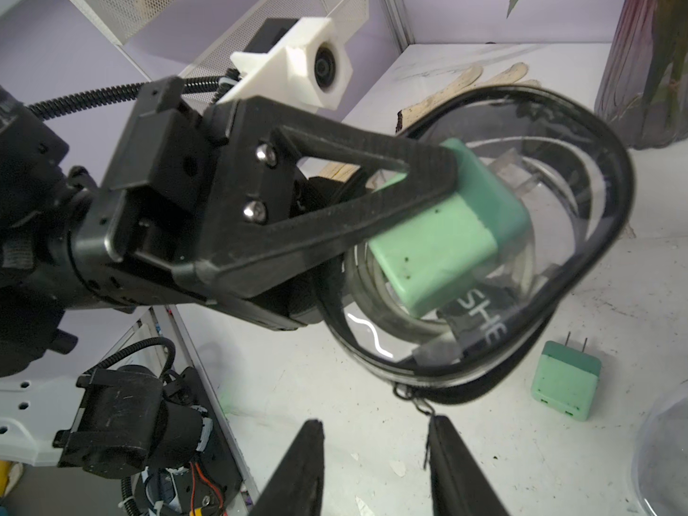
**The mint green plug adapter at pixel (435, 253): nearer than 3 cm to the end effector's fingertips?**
No

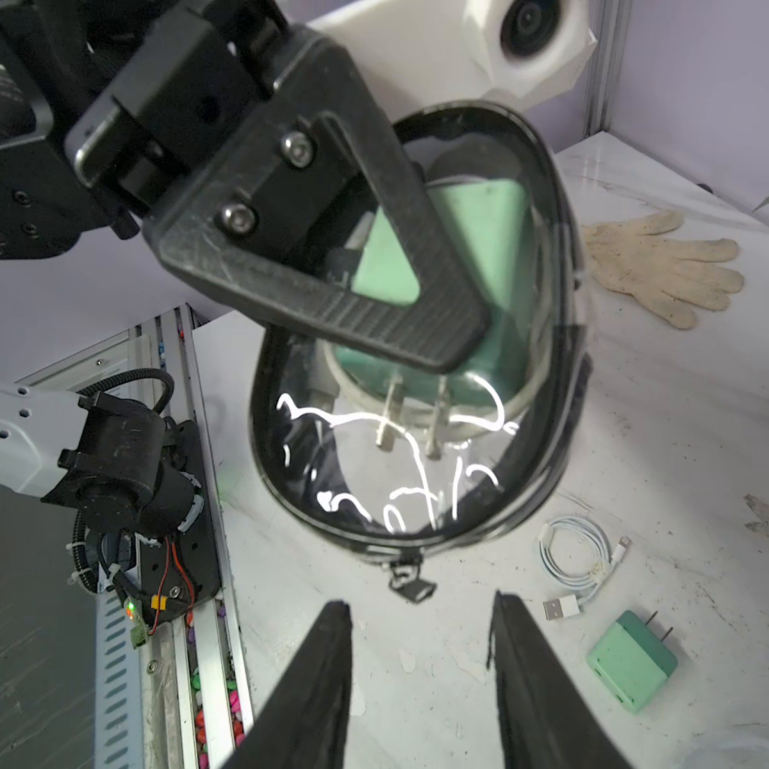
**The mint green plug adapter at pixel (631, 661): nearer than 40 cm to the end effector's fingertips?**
Yes

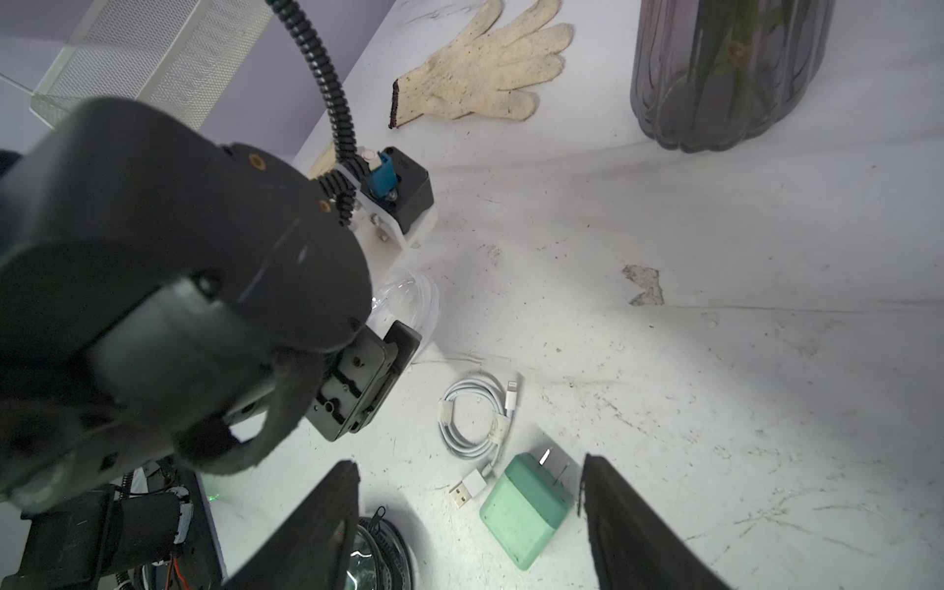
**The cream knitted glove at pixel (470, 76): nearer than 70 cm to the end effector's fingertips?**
Yes

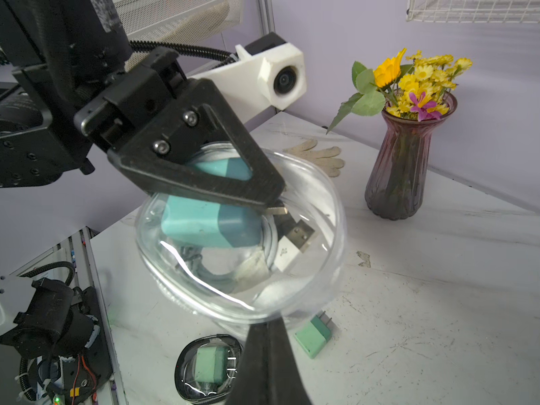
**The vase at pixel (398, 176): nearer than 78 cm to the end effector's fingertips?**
Yes

